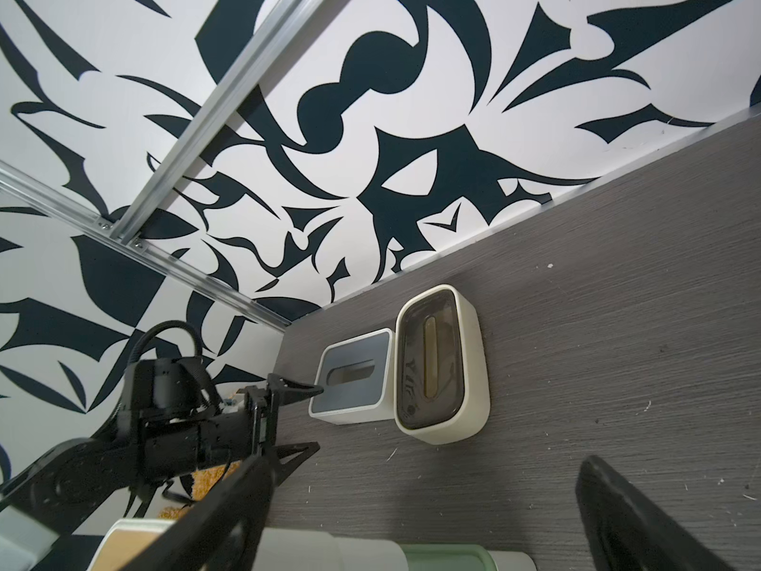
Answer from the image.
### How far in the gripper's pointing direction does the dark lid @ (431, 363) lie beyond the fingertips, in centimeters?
Estimated 28.9 centimeters.

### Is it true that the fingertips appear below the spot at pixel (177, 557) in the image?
No.

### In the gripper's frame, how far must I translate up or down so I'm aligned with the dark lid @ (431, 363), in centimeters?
It's 19.6 centimeters down in the gripper's frame.

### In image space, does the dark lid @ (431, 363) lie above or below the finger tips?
The dark lid @ (431, 363) appears above the finger tips in the image.

